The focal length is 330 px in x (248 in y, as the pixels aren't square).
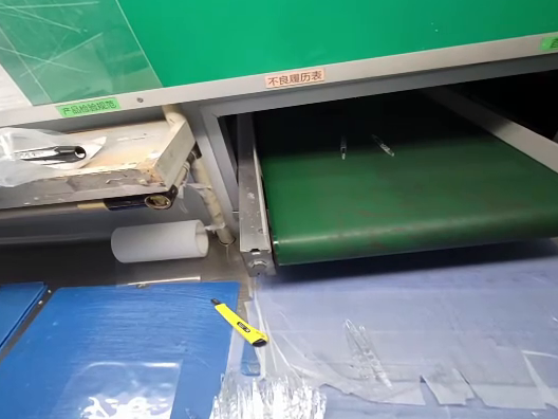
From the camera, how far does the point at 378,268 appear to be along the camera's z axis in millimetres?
560

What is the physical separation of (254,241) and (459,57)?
0.36 m

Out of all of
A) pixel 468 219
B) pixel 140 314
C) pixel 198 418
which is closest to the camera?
pixel 198 418

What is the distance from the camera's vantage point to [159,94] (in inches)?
16.76

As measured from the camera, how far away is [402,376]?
39.7cm

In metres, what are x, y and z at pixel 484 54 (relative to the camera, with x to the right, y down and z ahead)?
(0.213, -0.214, 0.396)

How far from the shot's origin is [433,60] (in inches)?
15.82

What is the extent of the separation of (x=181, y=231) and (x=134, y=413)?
36.3 centimetres

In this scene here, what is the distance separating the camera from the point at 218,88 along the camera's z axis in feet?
1.39

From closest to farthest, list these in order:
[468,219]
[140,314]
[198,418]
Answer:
[198,418]
[468,219]
[140,314]

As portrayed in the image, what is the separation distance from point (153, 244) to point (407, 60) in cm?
51.5

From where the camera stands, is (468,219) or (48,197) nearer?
(48,197)

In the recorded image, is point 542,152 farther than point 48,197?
Yes

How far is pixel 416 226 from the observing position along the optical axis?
1.530ft

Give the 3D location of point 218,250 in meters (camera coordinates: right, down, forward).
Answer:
(-0.139, 0.121, 0.722)

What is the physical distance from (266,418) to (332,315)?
0.20m

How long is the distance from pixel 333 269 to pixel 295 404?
0.27 m

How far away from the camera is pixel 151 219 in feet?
2.19

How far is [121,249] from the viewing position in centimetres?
58.9

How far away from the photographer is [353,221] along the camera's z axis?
479 mm

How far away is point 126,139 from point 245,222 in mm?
240

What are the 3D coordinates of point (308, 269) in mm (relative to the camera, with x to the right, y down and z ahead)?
(47, 138, 568)
